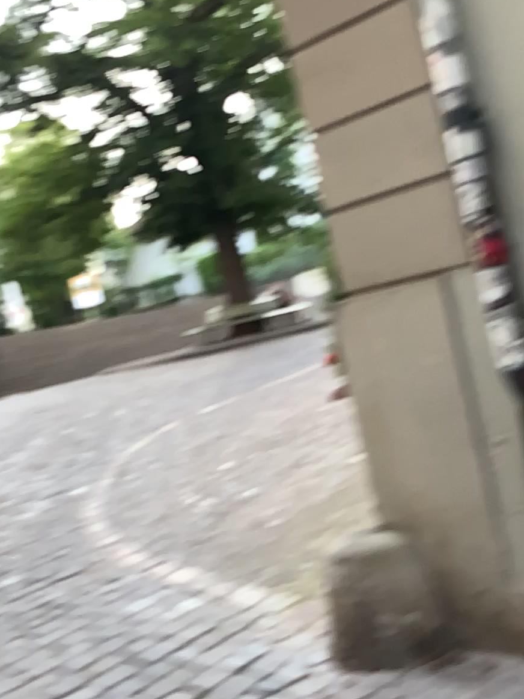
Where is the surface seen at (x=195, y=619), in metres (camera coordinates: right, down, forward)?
(-0.31, 1.24, 4.32)

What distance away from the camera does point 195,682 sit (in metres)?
3.66

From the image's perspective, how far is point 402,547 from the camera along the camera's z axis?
3.66 m

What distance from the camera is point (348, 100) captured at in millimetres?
3562

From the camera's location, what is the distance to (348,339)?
3722 mm

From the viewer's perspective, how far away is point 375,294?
363 cm

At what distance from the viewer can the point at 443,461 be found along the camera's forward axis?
353 cm

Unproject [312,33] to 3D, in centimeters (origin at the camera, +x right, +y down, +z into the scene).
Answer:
(19, -120, 360)

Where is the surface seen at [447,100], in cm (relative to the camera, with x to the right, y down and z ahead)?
(63, -84, 322)

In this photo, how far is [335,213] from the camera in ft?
12.1

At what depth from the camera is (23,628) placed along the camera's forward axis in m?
4.61

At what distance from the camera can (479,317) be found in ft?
10.9
